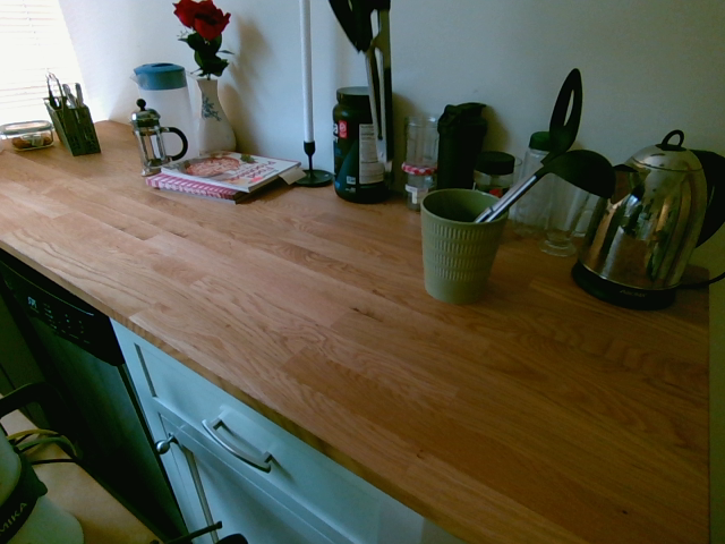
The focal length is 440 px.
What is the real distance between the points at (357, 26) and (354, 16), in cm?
1.3
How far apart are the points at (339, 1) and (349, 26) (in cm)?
3.1
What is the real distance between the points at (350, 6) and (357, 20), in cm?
1.9
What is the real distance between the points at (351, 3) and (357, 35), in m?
0.039
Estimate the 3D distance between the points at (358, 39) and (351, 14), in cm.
3.1
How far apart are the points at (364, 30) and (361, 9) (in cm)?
2.5
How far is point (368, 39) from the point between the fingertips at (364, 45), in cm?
1.2
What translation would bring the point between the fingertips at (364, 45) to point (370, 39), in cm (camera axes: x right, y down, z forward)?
0.9, -0.7, -0.5
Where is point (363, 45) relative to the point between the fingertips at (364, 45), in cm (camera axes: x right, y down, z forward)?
-0.2, 0.6, -1.2
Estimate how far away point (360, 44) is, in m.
0.595
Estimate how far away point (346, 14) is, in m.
0.572
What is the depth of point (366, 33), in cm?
58.8
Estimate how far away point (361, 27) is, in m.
0.575
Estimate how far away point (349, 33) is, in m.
0.590
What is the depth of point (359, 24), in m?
0.573
